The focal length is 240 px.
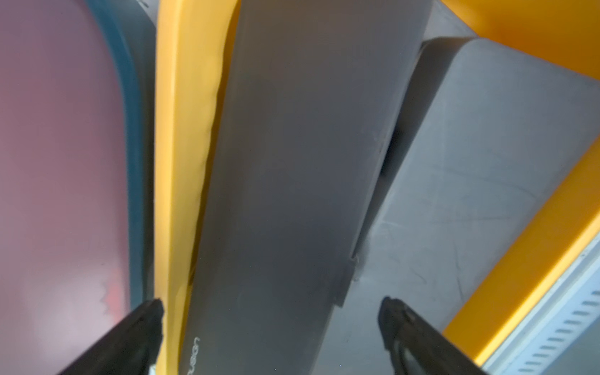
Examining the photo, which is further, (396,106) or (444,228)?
(444,228)

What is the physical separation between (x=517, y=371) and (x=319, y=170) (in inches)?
12.00

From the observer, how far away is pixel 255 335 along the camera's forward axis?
4.69 inches

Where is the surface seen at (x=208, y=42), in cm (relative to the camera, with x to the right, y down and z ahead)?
(-3.5, -5.2, 8.6)

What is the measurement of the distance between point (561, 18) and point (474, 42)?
60 millimetres

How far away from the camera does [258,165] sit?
10.3cm

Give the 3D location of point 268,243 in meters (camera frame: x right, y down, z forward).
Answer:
(-0.015, 0.023, 0.107)

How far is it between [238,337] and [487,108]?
145 mm

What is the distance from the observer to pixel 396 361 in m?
0.09

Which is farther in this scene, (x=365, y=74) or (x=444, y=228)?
(x=444, y=228)

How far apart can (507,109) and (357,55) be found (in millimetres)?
62

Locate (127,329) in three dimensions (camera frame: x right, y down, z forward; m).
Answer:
(-0.054, 0.042, 0.072)

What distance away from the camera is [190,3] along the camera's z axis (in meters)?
0.07

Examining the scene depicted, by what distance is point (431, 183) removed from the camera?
10.5 cm

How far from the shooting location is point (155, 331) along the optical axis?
8.5cm

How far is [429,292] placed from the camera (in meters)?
0.13

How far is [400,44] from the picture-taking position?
0.09 metres

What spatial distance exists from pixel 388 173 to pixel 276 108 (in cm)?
5.2

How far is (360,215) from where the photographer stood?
0.10 m
